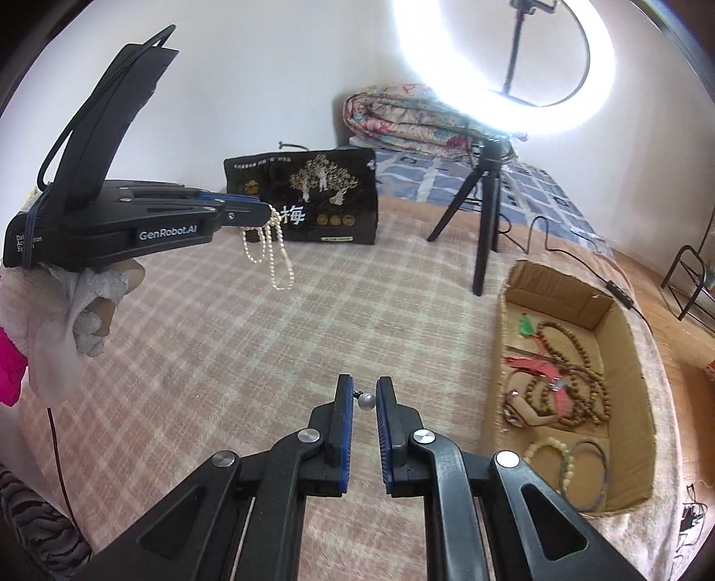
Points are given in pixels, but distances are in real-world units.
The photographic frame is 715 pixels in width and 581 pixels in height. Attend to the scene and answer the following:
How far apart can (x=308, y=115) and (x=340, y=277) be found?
2.693 ft

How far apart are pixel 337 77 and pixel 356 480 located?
1310 millimetres

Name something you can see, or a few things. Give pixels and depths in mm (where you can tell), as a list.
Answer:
- pink checked blanket [215,357]: 261 mm
- black printed bag [313,196]: 375 mm
- small grey pearl earring [365,401]: 120 mm
- cardboard box [624,402]
- pearl necklace [274,250]

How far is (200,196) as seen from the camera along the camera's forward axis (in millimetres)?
154

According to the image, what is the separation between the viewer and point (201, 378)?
242 millimetres

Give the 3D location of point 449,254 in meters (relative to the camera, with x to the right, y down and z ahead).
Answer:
(0.138, -0.085, 0.401)

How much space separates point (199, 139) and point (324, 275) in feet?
1.59

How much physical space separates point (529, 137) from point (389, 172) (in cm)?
109.0

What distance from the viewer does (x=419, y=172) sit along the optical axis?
2.495 feet

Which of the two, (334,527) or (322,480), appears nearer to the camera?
(322,480)

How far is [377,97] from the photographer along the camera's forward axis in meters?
0.85

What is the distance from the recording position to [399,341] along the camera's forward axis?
28.2 centimetres

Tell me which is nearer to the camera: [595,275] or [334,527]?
[334,527]

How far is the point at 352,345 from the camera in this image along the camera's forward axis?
0.28 meters

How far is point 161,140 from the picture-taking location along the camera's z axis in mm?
369

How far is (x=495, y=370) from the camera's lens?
0.21 meters

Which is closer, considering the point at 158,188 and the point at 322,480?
the point at 322,480

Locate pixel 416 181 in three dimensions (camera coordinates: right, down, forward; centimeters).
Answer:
(15.7, -35.9, 69.5)
